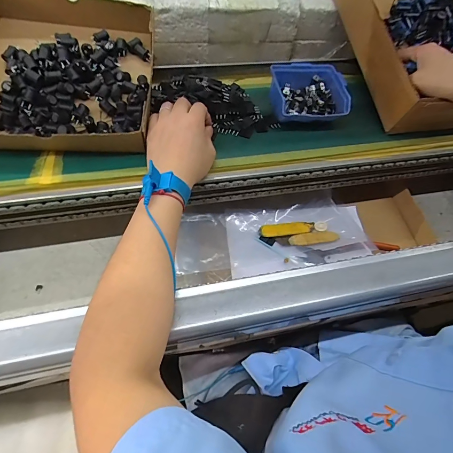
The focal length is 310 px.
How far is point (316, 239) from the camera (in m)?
0.471
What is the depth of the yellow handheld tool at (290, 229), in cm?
47.7
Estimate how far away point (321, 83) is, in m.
0.432
